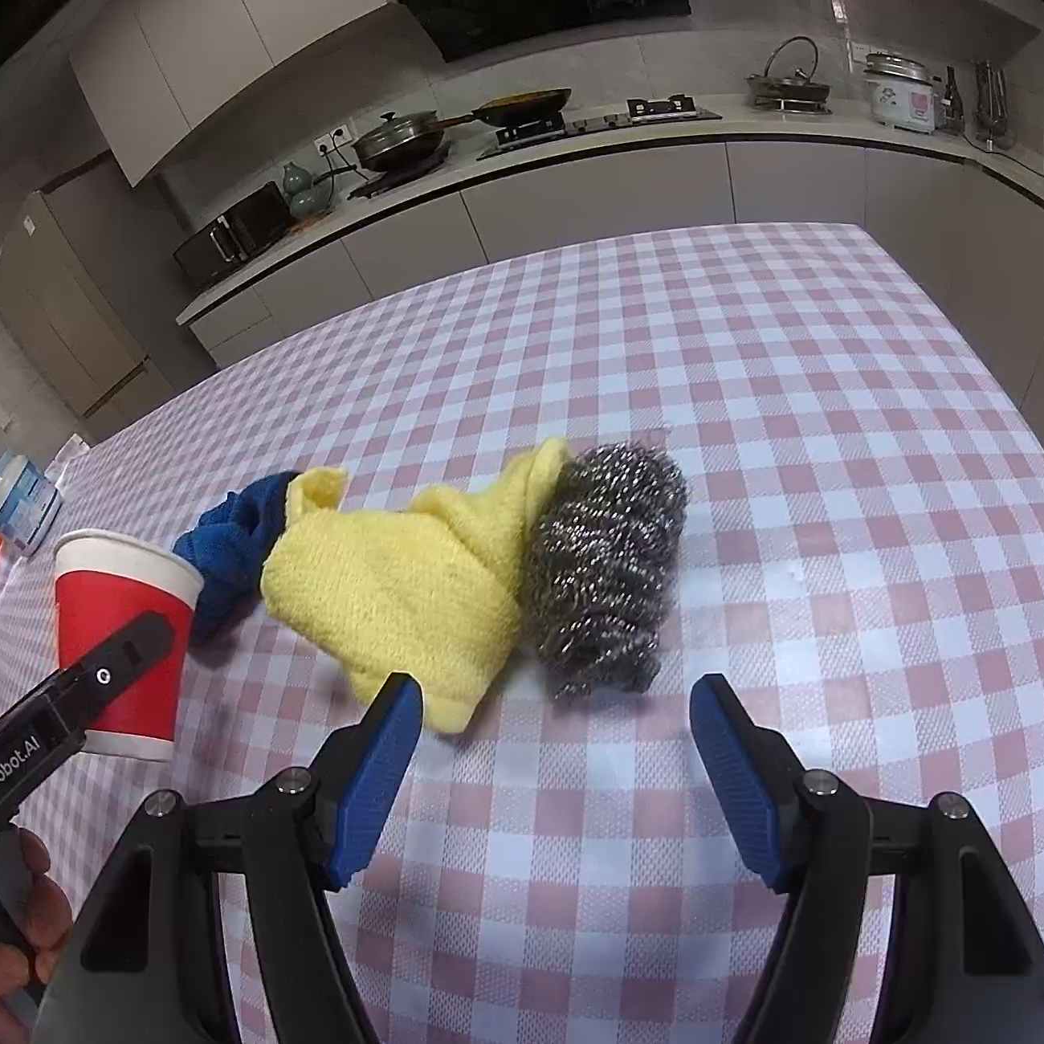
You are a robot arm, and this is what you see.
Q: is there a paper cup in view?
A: yes, there's a red and white paper cup on the left.
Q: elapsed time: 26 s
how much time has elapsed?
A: 26 seconds have elapsed.
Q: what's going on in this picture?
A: a gripper with blue pads reaches over a pink and white checked tablecloth holding a yellow cloth, a blue cloth and a steel scourer, with a red paper cup to the left and kitchen counters behind.
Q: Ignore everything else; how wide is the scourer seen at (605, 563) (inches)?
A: 1.7 inches
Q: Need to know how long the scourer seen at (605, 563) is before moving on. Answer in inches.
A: 3.1 inches
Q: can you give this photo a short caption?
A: cleaning cloths and a metal scourer sit on a checked table in a kitchen.
